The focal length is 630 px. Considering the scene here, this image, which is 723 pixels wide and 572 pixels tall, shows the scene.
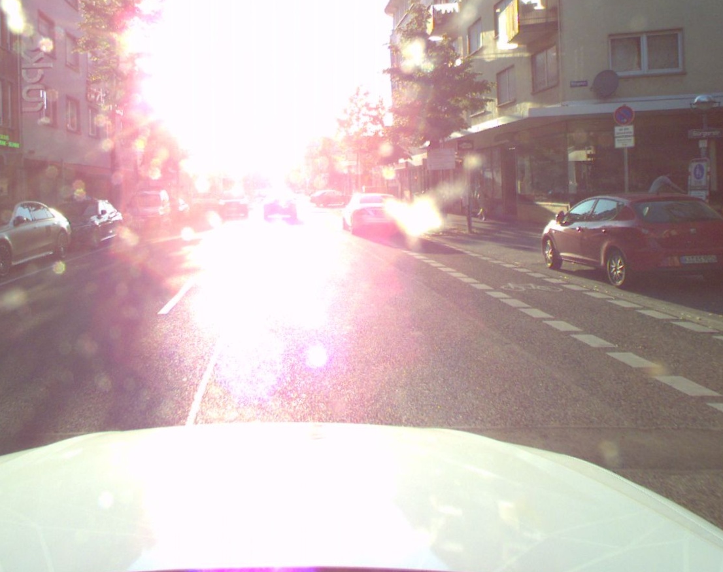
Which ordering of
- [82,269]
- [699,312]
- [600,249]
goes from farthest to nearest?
1. [82,269]
2. [600,249]
3. [699,312]

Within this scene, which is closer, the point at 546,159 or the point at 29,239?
the point at 29,239

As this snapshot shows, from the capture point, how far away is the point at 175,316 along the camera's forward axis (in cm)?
745

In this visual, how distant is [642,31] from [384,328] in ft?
63.7

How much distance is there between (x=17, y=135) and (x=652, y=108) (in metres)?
21.8

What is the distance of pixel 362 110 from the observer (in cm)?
4303

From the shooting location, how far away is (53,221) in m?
14.3

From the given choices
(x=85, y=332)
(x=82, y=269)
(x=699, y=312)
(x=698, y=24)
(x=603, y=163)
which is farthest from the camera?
(x=603, y=163)

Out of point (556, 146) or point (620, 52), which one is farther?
point (556, 146)

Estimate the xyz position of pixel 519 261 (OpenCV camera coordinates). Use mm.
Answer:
(3152, -593, 13953)

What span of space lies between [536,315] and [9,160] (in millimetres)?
18089

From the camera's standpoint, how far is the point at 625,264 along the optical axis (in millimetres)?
10435

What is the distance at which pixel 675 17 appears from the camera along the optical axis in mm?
21542

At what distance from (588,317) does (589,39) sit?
1709 cm

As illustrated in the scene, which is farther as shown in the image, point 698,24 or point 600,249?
point 698,24

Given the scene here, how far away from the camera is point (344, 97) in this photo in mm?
44332

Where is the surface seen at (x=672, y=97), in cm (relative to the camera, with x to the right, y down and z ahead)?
(999, -622, 2200)

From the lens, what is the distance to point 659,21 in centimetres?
2160

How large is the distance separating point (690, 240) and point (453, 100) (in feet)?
46.6

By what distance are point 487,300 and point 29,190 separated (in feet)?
70.6

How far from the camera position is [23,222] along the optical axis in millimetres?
12505

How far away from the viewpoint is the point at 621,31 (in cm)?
2176

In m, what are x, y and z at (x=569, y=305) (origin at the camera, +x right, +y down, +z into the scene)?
(2.61, 0.18, 8.91)
